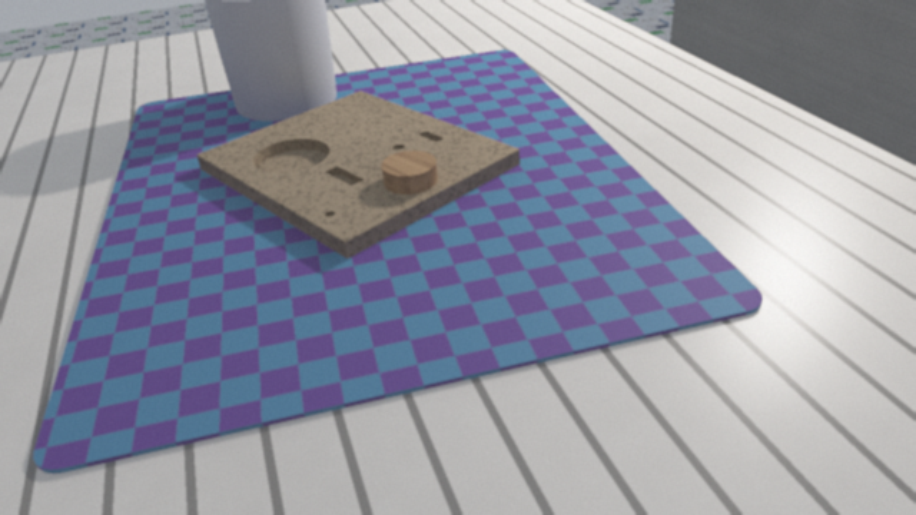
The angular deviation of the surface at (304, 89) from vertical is 3 degrees.
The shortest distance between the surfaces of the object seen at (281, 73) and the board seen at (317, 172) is 0.015 m.
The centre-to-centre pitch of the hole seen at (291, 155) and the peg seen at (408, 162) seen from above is 0.090 m.
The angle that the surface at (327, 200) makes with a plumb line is 90 degrees.
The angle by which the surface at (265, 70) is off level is 88 degrees.
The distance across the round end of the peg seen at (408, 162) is 0.032 m.
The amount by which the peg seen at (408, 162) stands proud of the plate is 0.012 m.
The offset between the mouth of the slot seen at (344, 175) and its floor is 0.005 m.
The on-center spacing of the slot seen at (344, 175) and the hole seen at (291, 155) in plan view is 0.050 m.
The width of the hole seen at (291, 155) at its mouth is 0.049 m.
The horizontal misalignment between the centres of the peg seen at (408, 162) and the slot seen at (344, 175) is 0.042 m.
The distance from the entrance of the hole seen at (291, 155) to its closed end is 0.008 m.
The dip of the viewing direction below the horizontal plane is 35 degrees.
